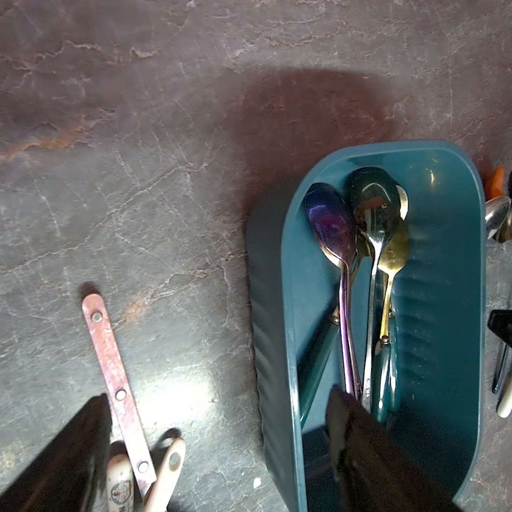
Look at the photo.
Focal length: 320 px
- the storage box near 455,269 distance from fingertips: 0.22 metres
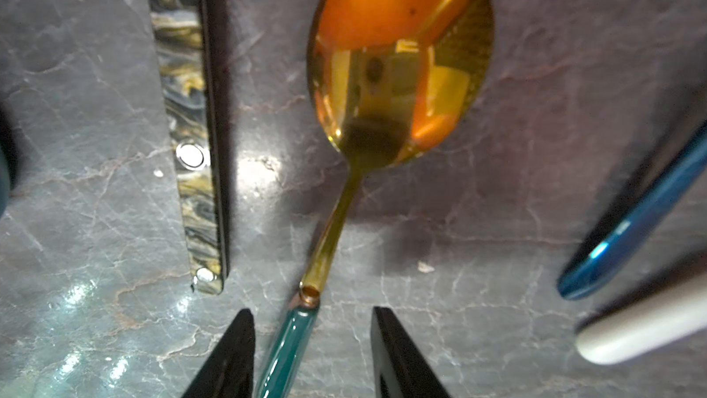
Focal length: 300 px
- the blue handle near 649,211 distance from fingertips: 0.10 metres
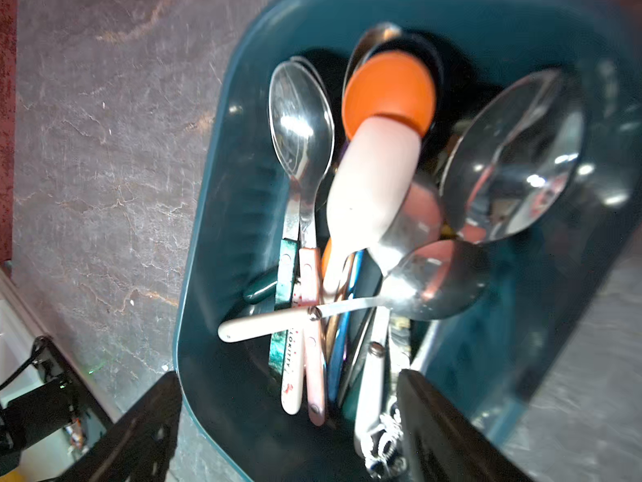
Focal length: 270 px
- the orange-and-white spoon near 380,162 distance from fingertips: 0.10 metres
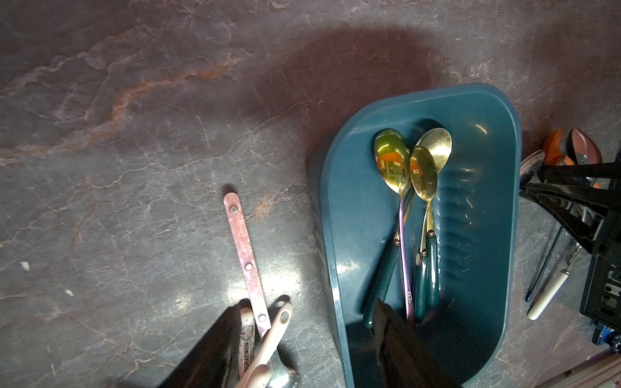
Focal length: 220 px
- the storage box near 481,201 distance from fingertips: 0.20 metres
